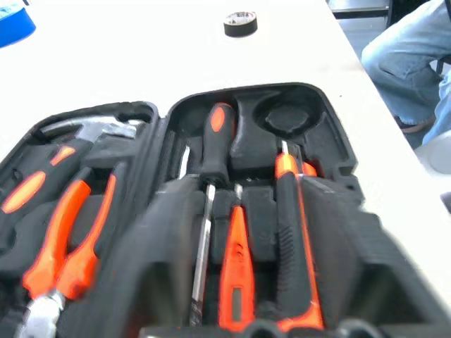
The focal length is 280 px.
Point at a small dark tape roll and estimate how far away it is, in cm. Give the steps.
Position in the image: (240, 23)
Endpoints: (223, 24), (256, 24)
Apparent span = 256 − 223 = 33 px
Actual span ≈ 4.8 cm
Distance from the camera = focal length × actual span ÷ apparent span = 280 × 4.8 ÷ 33 = 40.7 cm
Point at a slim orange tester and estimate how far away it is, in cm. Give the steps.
Position in the image: (235, 267)
Endpoints: (222, 268), (252, 269)
Apparent span = √((252 − 222)² + (269 − 268)²) = 30 px
Actual span ≈ 1.7 cm
Distance from the camera = focal length × actual span ÷ apparent span = 280 × 1.7 ÷ 30 = 15.9 cm
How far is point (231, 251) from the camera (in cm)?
16.1
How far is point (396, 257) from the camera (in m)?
0.070
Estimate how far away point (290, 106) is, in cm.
24.8
